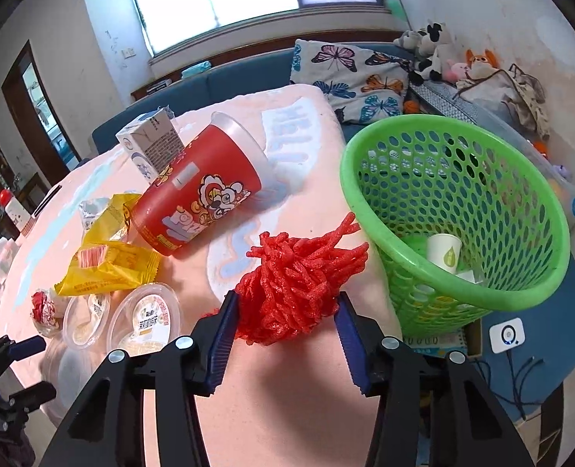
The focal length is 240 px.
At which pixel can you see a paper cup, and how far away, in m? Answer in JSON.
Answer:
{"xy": [444, 252], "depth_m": 0.316}

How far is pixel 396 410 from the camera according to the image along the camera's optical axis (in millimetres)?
45

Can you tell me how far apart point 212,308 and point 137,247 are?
0.294 feet

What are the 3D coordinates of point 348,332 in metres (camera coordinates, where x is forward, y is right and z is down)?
(0.090, 0.025, 0.041)

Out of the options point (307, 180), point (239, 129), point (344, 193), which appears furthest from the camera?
point (307, 180)

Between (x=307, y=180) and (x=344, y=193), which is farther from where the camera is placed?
(x=307, y=180)

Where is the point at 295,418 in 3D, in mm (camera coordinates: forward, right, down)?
(100, 4, 100)

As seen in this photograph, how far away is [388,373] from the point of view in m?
0.062

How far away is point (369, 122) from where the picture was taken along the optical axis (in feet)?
2.936

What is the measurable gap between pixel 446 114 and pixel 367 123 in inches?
14.00

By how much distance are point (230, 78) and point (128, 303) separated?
1283mm

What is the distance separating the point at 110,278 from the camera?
14.0cm

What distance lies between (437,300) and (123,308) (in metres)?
0.239

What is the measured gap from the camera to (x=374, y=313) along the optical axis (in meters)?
0.133

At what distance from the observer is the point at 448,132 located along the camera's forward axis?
25.0 cm

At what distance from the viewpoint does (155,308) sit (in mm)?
124

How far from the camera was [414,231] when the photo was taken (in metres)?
0.386

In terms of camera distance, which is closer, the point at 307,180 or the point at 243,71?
the point at 307,180

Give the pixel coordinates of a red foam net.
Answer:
[298, 280]

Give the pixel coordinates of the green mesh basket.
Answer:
[516, 296]
